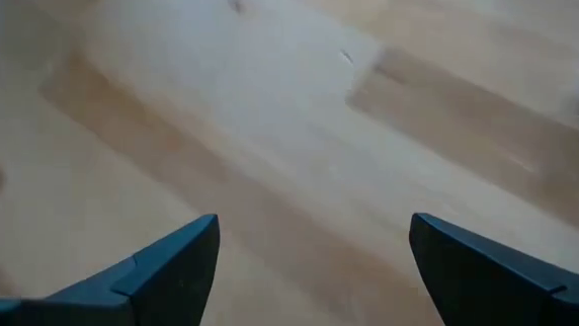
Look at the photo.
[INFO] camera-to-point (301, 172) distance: 16.0 cm
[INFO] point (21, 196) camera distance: 17.1 cm
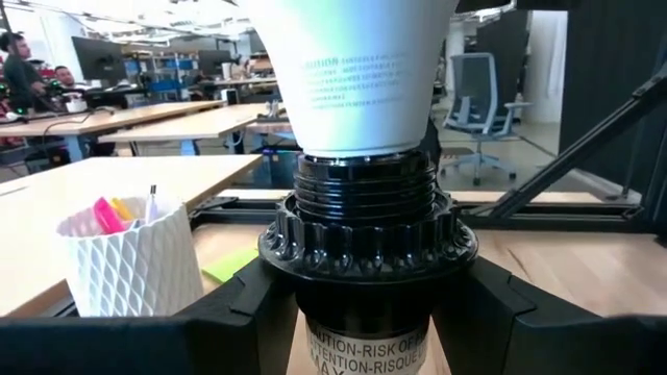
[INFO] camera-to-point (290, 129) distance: 208.7 cm
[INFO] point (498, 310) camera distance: 6.3 cm
